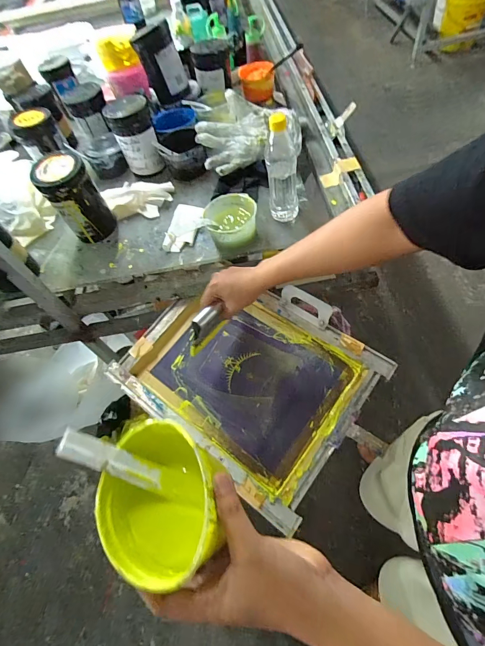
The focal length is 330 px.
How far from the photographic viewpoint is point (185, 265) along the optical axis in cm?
74.3

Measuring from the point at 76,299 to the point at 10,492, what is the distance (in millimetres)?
1131

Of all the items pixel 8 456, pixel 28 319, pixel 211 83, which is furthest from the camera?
pixel 8 456

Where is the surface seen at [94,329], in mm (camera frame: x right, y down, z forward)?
(-374, 16, 843)

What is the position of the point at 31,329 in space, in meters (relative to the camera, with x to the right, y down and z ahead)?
(-0.549, 0.017, 0.865)

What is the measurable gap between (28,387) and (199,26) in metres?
1.439

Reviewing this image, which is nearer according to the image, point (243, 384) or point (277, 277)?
point (277, 277)

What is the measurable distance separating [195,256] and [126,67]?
2.342 ft

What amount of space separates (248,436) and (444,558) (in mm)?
395

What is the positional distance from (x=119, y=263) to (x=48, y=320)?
22.7 cm

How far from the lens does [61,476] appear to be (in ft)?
4.660

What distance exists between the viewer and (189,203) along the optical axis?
859mm

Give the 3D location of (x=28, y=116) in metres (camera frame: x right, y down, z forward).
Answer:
(-0.588, -0.569, 0.915)

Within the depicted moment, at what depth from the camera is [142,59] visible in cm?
94.2

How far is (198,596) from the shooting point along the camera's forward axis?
257 millimetres

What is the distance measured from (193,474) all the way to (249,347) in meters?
0.451

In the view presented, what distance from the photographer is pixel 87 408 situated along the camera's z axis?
49.87 inches

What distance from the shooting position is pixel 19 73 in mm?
1033

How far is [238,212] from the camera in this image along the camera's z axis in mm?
756

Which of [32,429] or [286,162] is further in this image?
[32,429]

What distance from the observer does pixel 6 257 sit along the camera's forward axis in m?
0.621

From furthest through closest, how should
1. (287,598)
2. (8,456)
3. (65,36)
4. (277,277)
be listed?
(65,36), (8,456), (277,277), (287,598)
